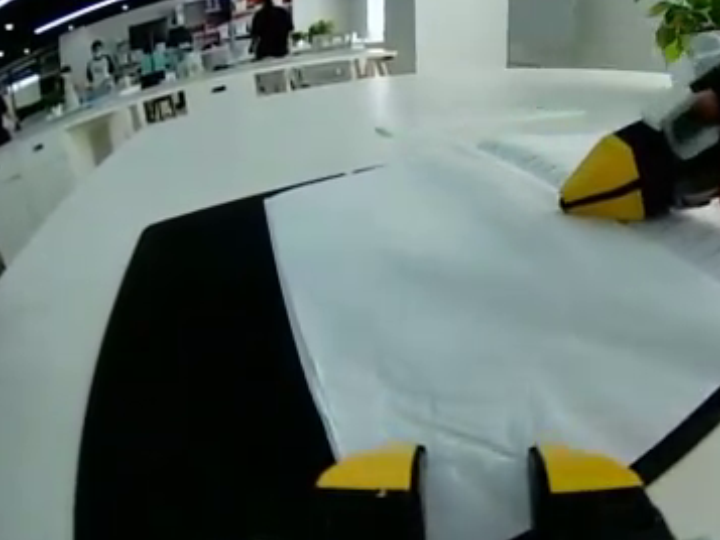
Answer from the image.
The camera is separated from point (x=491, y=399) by 135 mm.
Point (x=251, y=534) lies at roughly 109 mm from the camera.
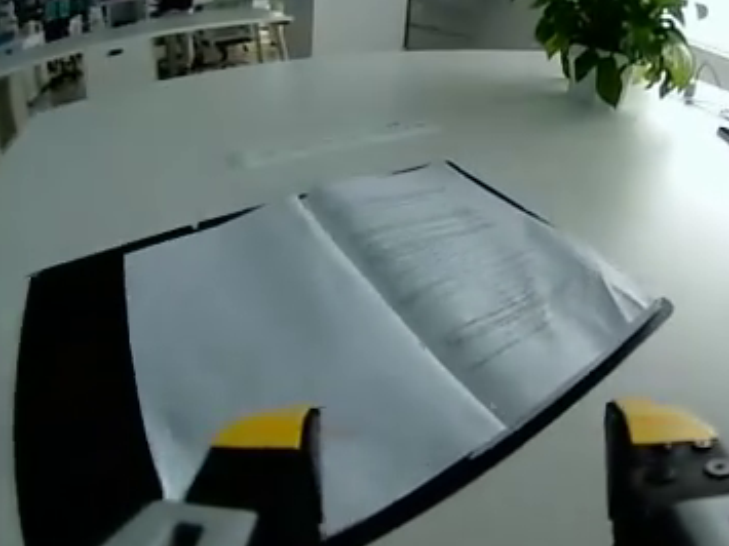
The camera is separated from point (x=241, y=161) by 518 mm.
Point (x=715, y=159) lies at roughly 566 mm from the camera.
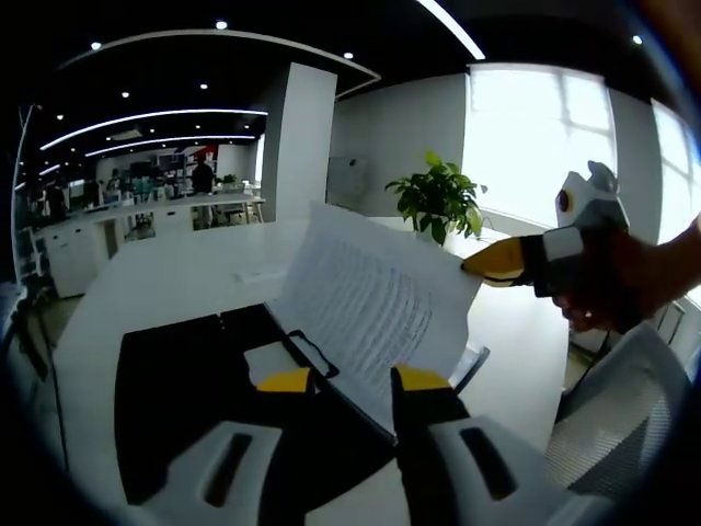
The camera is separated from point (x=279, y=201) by 2689 mm.
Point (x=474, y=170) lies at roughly 2178 mm from the camera.
